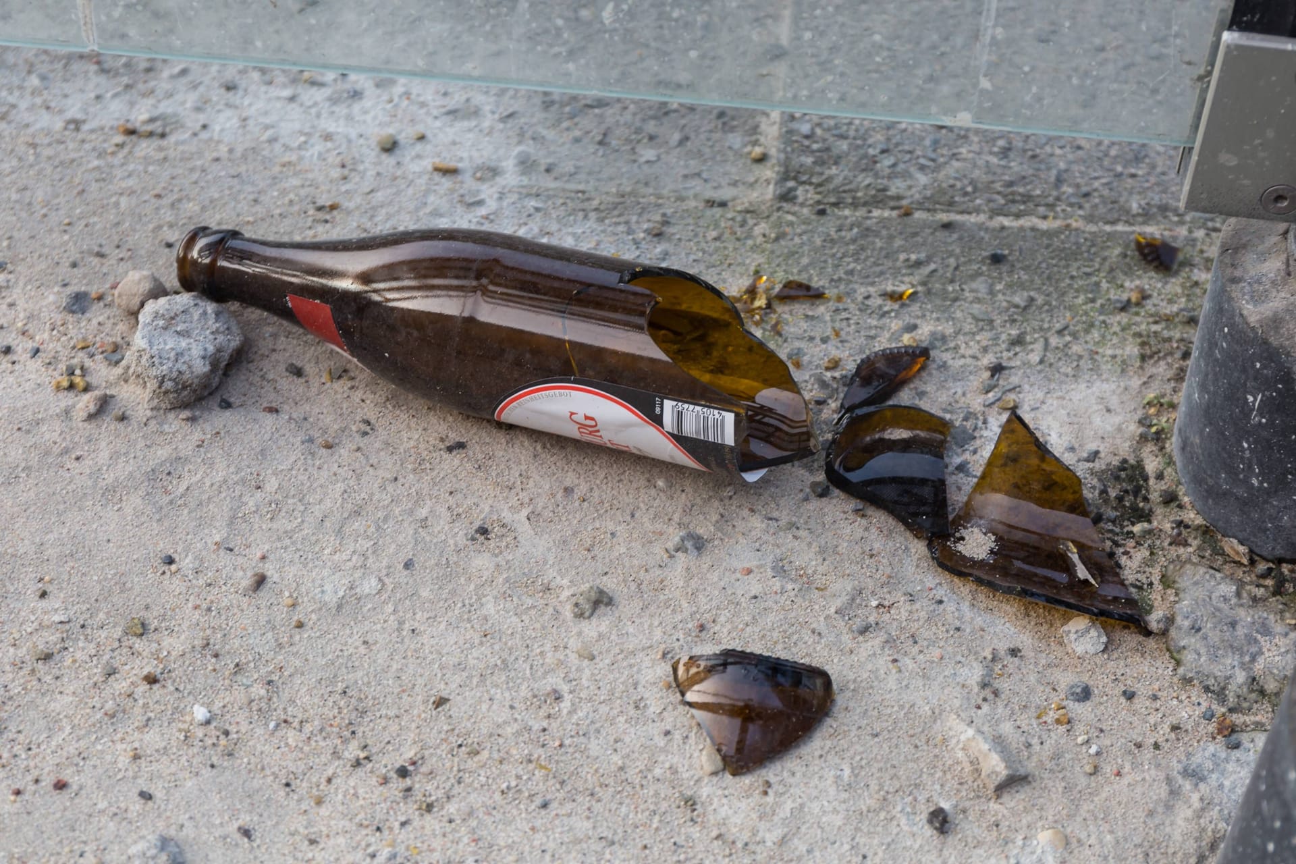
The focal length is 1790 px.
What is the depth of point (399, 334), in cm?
60.0
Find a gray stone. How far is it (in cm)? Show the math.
Position in the image: (181, 349)
Edges: (148, 398), (215, 304)
Apparent size = sqrt((215 - 148)^2 + (398 - 304)^2) = 115 px
True size ≈ 4.0 cm
Distance from the camera = focal length * true size / apparent size = 1790 * 4.0 / 115 = 62.3 cm
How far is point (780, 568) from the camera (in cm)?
58.7
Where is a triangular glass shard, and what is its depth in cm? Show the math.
Position in the image: (1035, 532)
Edges: (983, 470), (1133, 624)
Apparent size = sqrt((1133 - 983)^2 + (624 - 470)^2) = 215 px
True size ≈ 7.0 cm
Distance from the camera = focal length * true size / apparent size = 1790 * 7.0 / 215 = 58.3 cm
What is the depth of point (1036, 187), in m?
0.75
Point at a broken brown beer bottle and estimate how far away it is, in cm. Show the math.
Position in the image: (529, 337)
Edges: (181, 244), (809, 415)
Apparent size = sqrt((809 - 181)^2 + (415 - 244)^2) = 651 px
True size ≈ 21.5 cm
Distance from the camera = focal length * true size / apparent size = 1790 * 21.5 / 651 = 59.1 cm
